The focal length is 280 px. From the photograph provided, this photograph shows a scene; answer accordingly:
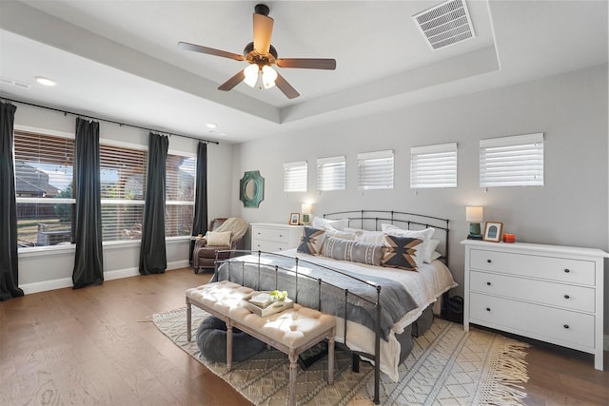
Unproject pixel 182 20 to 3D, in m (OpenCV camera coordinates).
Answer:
(-1.09, -1.63, 2.49)

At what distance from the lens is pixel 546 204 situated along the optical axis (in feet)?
9.47

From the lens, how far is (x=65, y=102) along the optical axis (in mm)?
3842

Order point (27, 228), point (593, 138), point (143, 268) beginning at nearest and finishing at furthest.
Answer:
point (593, 138), point (27, 228), point (143, 268)

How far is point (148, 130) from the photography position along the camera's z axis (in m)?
5.09

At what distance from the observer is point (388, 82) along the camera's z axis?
3.46 metres

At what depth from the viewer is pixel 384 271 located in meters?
2.79

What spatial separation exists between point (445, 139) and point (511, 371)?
8.23ft

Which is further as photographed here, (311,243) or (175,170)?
(175,170)

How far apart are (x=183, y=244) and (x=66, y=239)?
72.7 inches

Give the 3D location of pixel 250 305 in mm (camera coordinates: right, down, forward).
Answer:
(-416, 796, 2160)

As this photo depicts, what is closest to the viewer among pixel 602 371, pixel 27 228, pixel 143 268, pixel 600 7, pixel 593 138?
pixel 600 7

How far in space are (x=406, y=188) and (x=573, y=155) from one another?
167 cm

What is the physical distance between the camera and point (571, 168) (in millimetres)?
2781

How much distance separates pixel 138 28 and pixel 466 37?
306 cm

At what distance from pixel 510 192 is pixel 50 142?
618 cm

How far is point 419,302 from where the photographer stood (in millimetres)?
2494

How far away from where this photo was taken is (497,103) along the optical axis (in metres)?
3.17

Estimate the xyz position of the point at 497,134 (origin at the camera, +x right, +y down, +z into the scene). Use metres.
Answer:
(2.19, -0.78, 3.17)

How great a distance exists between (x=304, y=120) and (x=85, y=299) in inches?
157

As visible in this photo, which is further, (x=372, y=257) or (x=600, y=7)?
(x=372, y=257)

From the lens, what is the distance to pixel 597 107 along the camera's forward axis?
8.79 ft

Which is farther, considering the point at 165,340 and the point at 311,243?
the point at 311,243
